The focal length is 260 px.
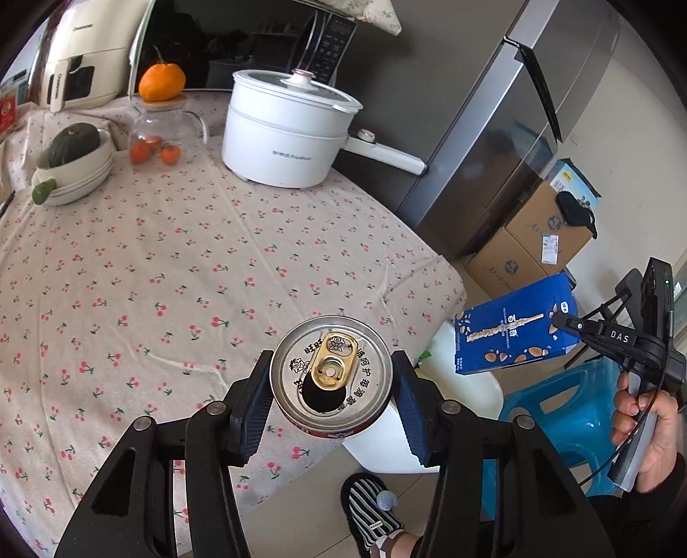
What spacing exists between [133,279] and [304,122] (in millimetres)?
312

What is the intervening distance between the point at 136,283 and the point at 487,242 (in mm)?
1358

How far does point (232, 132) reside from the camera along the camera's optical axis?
0.36 meters

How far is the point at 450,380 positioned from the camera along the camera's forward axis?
48.7 centimetres

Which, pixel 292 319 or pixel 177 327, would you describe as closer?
pixel 177 327

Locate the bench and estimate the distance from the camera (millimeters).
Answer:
(172, 266), 264 millimeters

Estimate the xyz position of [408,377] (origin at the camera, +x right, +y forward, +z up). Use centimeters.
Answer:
(2.6, 8.9, -3.2)

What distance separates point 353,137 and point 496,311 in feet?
1.31

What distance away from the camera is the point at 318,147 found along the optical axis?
0.38 metres

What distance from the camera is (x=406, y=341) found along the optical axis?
32.7cm

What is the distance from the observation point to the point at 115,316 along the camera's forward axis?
19.8cm

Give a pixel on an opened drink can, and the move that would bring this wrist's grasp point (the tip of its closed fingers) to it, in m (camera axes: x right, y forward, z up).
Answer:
[331,376], offset (-0.002, -0.039, 0.003)

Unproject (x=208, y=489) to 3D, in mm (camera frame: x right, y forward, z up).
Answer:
(-29, 42, -46)

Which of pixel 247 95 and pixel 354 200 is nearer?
pixel 247 95

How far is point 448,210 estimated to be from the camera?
26.09 inches

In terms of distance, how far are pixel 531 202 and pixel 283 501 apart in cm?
131.2

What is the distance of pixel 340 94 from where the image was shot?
15.94 inches

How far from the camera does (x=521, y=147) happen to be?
1.953 feet

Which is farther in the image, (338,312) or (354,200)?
(354,200)
